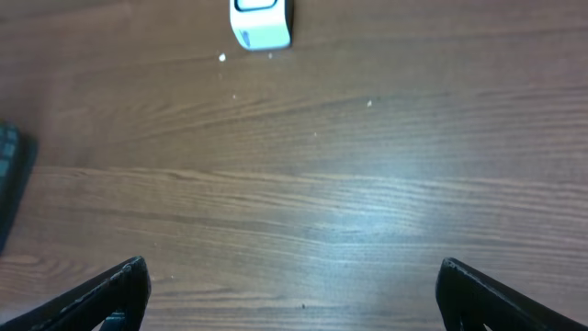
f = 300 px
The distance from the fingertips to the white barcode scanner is 17.3 inches.
